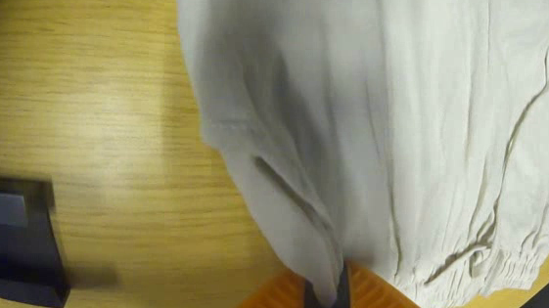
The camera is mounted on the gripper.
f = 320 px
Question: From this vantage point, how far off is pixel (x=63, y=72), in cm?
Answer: 10.0

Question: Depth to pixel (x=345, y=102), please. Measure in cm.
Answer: 13.3

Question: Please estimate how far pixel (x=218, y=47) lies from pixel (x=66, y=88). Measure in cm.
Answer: 6.6

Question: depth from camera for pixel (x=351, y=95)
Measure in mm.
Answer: 133

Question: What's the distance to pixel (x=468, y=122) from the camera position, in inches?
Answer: 6.4

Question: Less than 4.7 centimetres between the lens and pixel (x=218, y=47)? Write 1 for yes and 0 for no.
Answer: 0

